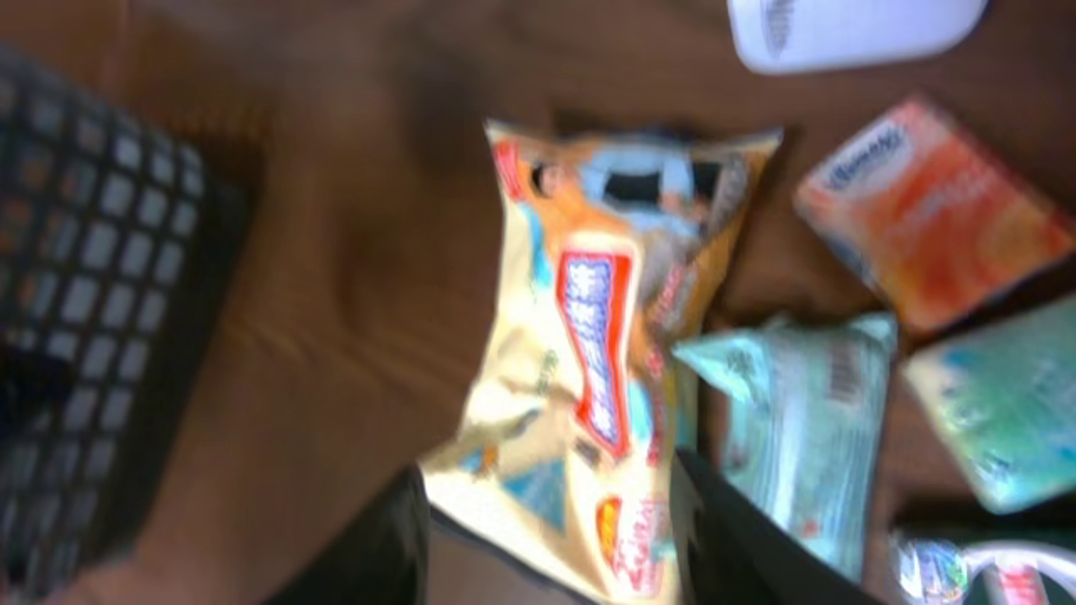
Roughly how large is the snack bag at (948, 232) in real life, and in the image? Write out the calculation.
Real span ≈ 7.4 cm
Opposite edges: (856, 136), (1004, 290)
Span in the image = √((1004 − 856)² + (290 − 136)²) = 214 px
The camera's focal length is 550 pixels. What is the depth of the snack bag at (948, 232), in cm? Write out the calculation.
Depth = focal length × real span ÷ span in the image = 550 × 7.4 ÷ 214 = 19.0 cm
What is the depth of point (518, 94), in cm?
33.1
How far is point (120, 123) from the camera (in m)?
0.354
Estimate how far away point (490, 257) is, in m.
0.315
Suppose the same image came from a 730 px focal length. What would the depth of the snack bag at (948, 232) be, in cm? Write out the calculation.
Depth = focal length × real span ÷ span in the image = 730 × 7.4 ÷ 214 = 25.2 cm
